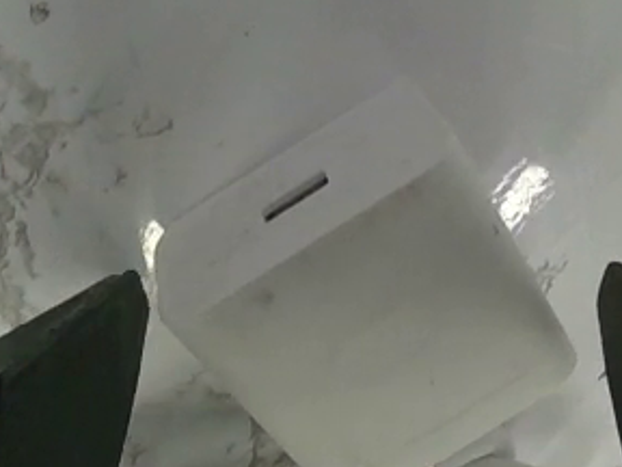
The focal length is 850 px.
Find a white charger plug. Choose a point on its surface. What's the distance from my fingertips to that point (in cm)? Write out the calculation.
Where the fingertips would meet: pixel (368, 295), depth ≈ 14.9 cm
White charger plug: pixel (353, 288), depth ≈ 13.2 cm
Ahead = object depth − fingertip depth = 13.2 − 14.9 = -1.7 cm
Right of the fingertips ≈ -0.2 cm
Down from the fingertips ≈ -0.3 cm
Total distance = √(ahead² + right² + down²) = √((-1.7)² + (-0.2)² + (-0.3)²) = 1.7 cm
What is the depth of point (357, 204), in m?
0.129
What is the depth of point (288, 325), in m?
0.132
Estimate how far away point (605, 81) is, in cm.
16.4
